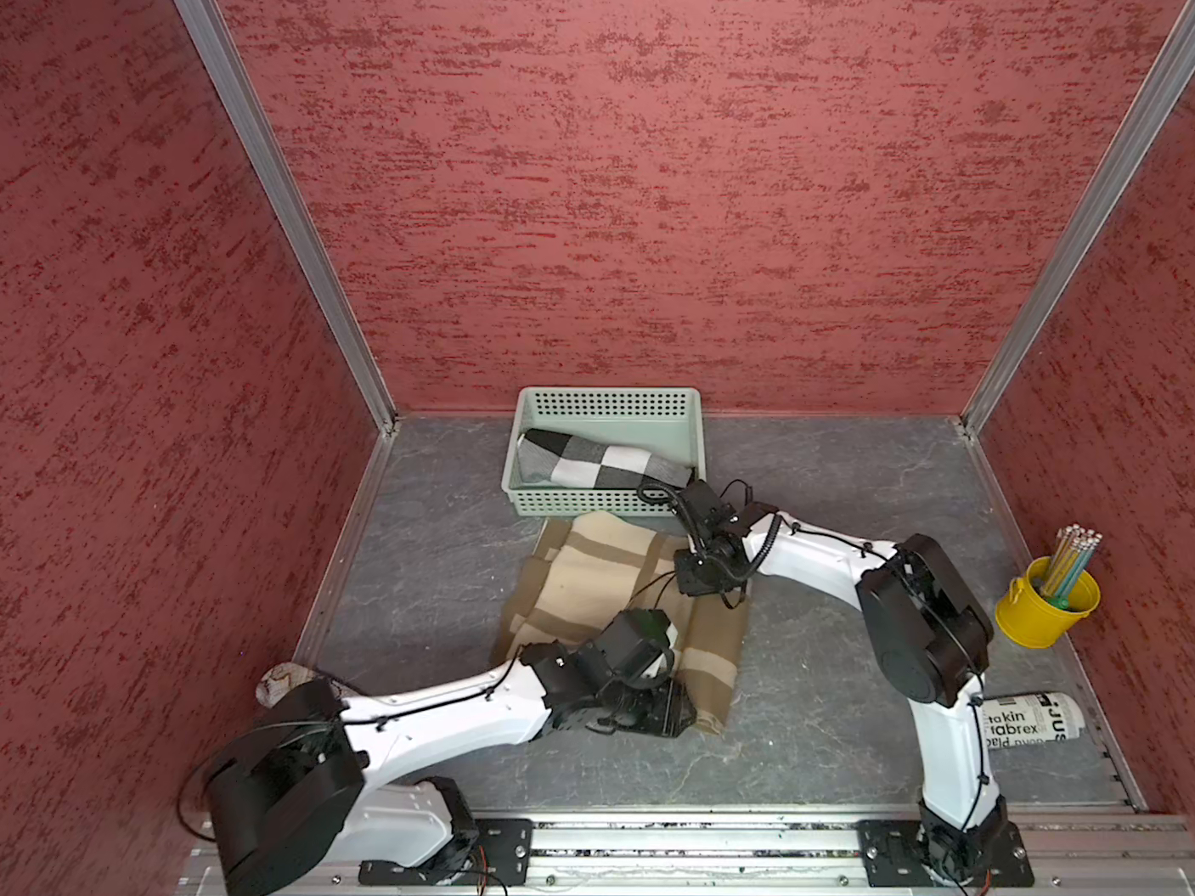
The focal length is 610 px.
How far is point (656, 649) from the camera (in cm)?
65.8
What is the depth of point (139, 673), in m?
0.67
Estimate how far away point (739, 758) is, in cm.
83.2
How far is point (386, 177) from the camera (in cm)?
90.0
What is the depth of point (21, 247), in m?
0.54
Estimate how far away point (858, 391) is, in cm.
122.5
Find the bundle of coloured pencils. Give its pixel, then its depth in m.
(1077, 543), 0.841 m
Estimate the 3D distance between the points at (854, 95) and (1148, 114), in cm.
39.0
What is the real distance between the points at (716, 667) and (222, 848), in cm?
59.9
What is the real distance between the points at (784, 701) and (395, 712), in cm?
57.6
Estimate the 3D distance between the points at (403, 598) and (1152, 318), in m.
1.16
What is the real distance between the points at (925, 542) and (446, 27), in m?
0.81
